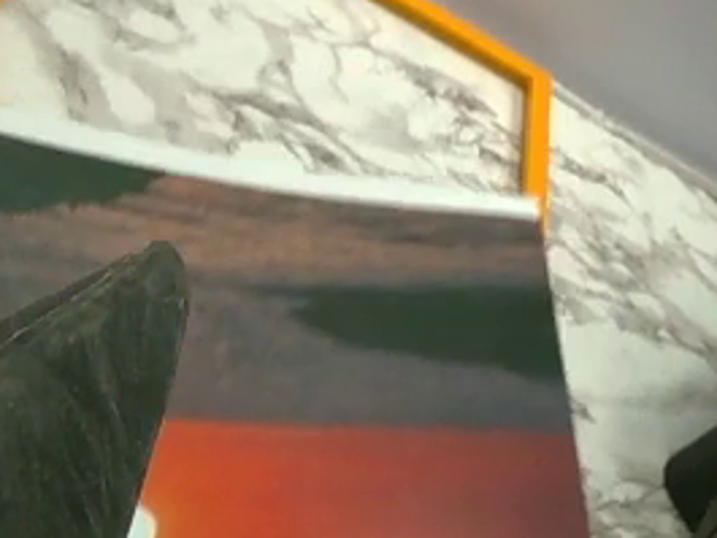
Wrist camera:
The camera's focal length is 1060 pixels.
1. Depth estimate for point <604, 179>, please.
That's 94 centimeters.
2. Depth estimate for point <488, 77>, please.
That's 92 centimeters.
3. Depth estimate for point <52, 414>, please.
That's 12 centimeters.
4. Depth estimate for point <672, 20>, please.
That's 92 centimeters.
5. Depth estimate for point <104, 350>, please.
That's 13 centimeters.
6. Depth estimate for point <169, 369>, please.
That's 15 centimeters.
